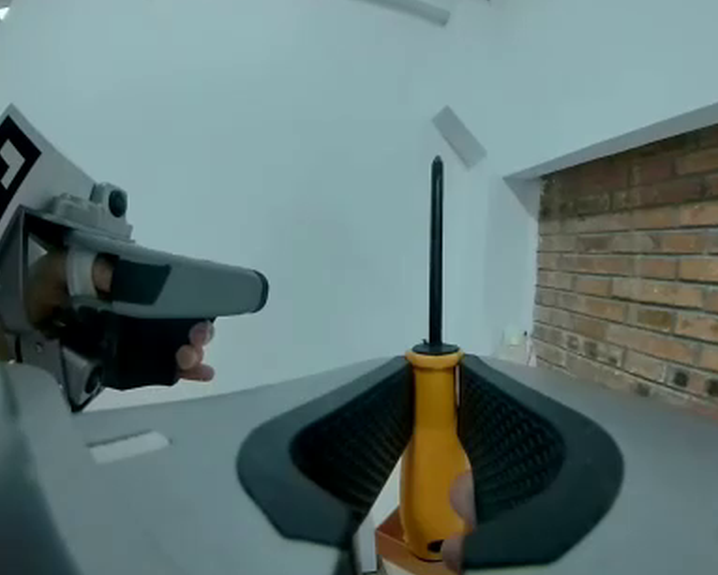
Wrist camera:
<question>What's the depth of the spot at pixel (323, 139) in this frame? In m, please. No need to be exact.</question>
<answer>0.84 m.</answer>
<question>Give me the range from the camera to the spot at pixel (287, 294). In m, please. No need to be exact.</question>
<answer>0.90 m.</answer>
<question>For this image, determine the depth of the spot at pixel (606, 244). In m, please. No need to be exact.</question>
<answer>0.55 m.</answer>
<question>Need the farther of the spot at pixel (675, 218) and the spot at pixel (465, 173) from the camera.</question>
<answer>The spot at pixel (465, 173).</answer>
<question>Straight-line distance, the spot at pixel (287, 294) to the spot at pixel (675, 218)? In m, please. No need to be exact.</question>
<answer>1.05 m.</answer>
<question>How far is the spot at pixel (242, 135) from me, looking through this camera? In m, please. No need to be exact.</question>
<answer>0.81 m.</answer>
<question>Length of the straight line joining the spot at pixel (242, 135) and the spot at pixel (606, 244)? In m, please. No need to be exact.</question>
<answer>1.11 m.</answer>
<question>how far away is the spot at pixel (585, 83) from the camera in this shot
In m, please. No need to be exact.</question>
<answer>0.40 m.</answer>
